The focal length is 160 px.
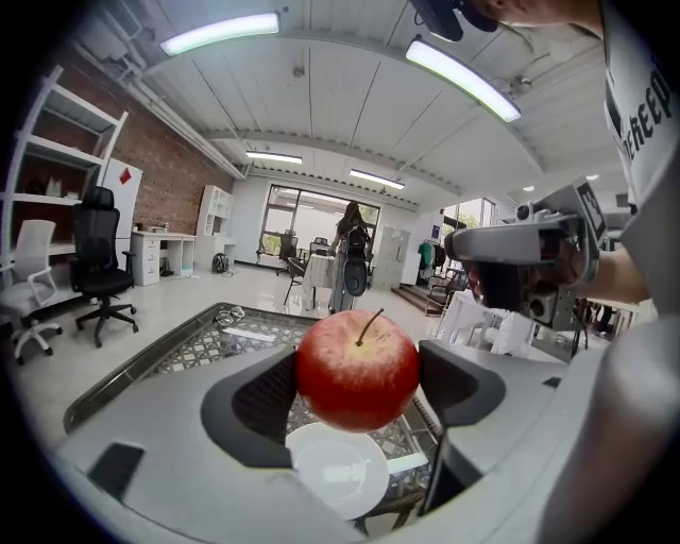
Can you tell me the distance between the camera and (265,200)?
3.516m

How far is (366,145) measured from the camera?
2.161m

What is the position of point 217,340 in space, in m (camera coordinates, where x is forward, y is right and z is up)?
(0.326, -0.345, -0.190)

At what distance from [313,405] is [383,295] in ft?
12.167

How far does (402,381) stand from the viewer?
0.268 ft

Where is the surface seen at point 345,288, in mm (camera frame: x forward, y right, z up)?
(1837, -44, -238)

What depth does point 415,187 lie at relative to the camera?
10.644 feet

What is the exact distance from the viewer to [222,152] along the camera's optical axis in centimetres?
237.8

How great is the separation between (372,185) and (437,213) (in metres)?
2.285

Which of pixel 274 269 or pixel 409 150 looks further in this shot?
pixel 274 269

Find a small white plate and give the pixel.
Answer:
(340, 472)

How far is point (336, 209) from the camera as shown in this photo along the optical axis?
398.8 cm

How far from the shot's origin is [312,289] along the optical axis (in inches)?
82.35

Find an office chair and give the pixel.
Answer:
(101, 265)

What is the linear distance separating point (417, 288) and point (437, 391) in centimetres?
436.8

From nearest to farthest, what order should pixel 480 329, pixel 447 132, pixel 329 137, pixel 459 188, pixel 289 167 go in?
pixel 447 132 < pixel 480 329 < pixel 329 137 < pixel 459 188 < pixel 289 167

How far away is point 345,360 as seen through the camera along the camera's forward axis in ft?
0.277

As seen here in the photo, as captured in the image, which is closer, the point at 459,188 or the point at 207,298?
the point at 207,298

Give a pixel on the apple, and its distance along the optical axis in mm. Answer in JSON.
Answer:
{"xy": [358, 370], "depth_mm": 81}

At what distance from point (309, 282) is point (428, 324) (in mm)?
2023
